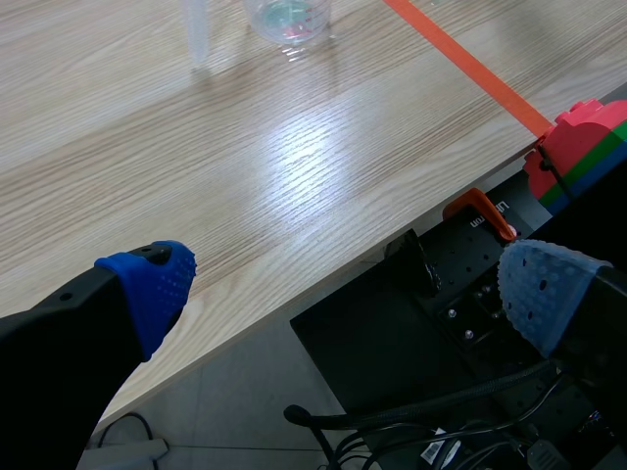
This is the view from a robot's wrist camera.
From where this photo was taken, how far away is the table at (x=246, y=148)? No need to be exact. Write numbers in words. Twenty-nine centimetres
Estimate the distance between the camera and the spot at (x=347, y=117). No need to be exact. Write numbers in words. Thirty-one centimetres
Where along the depth axis is the spot at (x=407, y=445), counting from the camera? No need to be exact. Write numbers in words. Forty centimetres
does the spot at (x=162, y=50) sit closer to the lens than the spot at (x=418, y=410) does
True or false? True
Could you estimate how far the spot at (x=391, y=69) is from the camera? No need to be exact. Write numbers in words. Thirty-three centimetres
How far from the camera would you say the spot at (x=385, y=312) is? No need to be exact. Write numbers in words. Forty-eight centimetres
